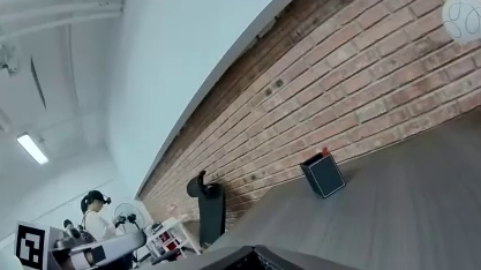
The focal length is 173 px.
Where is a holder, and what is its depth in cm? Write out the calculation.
Location: (323, 177)
Opposite edges: (309, 182), (337, 166)
Size in the image = √((337 - 309)² + (182 - 166)²) = 32 px
True size ≈ 10.0 cm
Distance = focal length × true size / size in the image = 173 × 10.0 / 32 = 54.1 cm
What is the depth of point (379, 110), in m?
0.547
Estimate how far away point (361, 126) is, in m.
0.608
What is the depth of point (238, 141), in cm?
102.5
